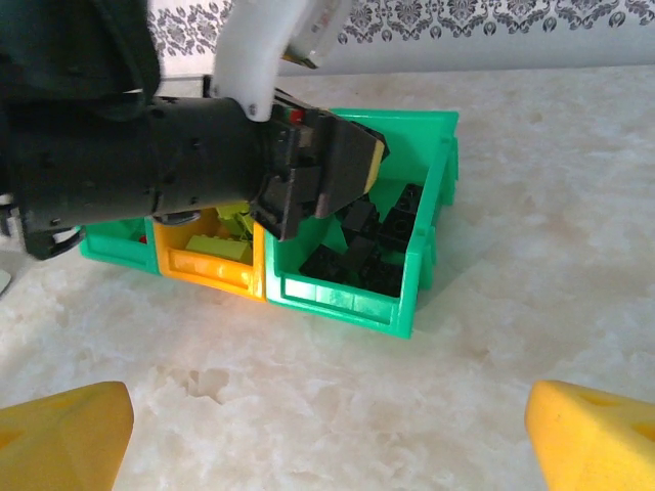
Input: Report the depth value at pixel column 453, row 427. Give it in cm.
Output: 27.0
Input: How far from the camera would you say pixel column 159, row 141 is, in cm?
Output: 17.1
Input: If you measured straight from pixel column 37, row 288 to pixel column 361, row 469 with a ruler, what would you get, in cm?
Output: 42.5
